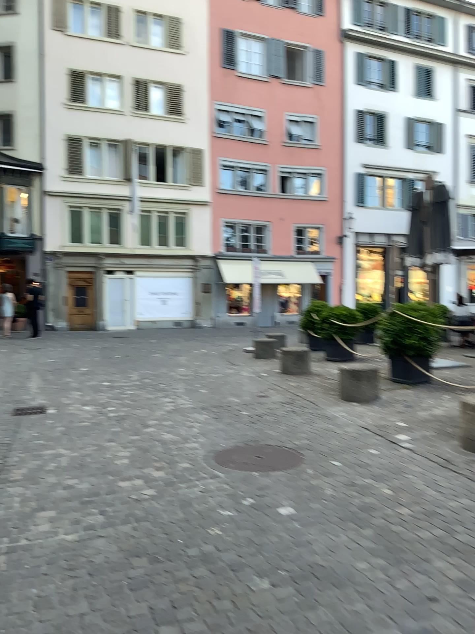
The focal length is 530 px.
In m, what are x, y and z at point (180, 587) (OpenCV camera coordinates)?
(-0.26, 1.27, 2.43)

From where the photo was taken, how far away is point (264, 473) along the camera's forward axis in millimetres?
3906

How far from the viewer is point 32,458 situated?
453cm

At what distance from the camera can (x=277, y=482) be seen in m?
3.78

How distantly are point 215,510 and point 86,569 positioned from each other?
0.89 meters

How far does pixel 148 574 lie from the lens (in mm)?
2547

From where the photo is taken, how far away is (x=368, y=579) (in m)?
2.44

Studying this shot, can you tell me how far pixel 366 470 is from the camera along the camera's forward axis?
407 centimetres

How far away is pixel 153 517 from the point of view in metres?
3.19

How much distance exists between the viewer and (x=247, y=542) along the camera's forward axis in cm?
282

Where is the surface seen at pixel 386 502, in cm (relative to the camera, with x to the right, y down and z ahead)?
(96, 124, 341)

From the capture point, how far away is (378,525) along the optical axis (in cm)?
305

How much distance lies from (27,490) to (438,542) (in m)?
2.76

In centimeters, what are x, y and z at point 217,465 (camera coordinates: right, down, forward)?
(-15, 120, 409)
